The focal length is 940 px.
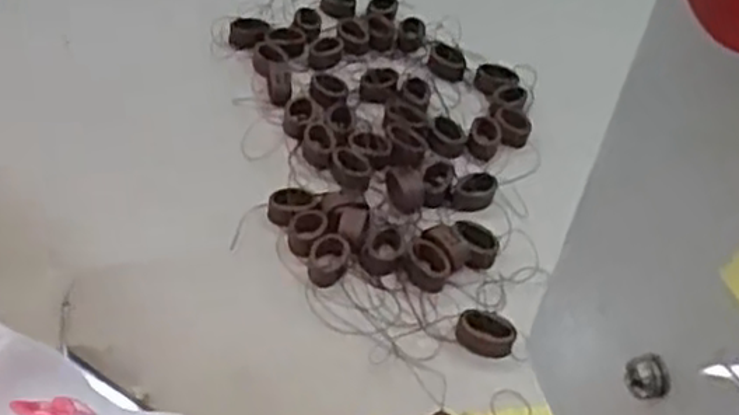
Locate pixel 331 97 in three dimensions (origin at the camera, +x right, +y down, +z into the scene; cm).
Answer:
(-1.9, -5.3, 44.9)

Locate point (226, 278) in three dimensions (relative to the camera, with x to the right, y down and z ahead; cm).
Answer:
(-5.6, 2.8, 36.5)

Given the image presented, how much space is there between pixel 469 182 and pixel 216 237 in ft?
0.375

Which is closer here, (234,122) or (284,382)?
(284,382)

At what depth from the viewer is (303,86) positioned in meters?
0.451

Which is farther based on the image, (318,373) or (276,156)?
(276,156)

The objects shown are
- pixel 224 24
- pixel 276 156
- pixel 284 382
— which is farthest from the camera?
pixel 224 24

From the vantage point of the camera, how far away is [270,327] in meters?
0.351

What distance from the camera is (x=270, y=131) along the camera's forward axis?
0.430m

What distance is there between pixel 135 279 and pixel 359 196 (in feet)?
0.324

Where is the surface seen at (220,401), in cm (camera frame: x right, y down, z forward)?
(-5.2, 6.7, 32.2)

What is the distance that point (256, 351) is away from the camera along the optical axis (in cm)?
34.2

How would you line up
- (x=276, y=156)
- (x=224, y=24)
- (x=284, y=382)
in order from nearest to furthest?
(x=284, y=382)
(x=276, y=156)
(x=224, y=24)

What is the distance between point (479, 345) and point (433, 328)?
18 millimetres

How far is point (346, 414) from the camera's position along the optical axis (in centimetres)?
32.7

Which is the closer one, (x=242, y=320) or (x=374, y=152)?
(x=242, y=320)

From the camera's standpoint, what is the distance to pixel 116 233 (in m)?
0.375

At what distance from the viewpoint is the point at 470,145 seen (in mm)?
445

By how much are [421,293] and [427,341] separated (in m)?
0.023

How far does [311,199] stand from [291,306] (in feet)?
0.175

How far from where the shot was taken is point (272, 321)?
1.159 ft

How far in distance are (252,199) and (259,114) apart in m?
0.057

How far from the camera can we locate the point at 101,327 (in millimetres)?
333
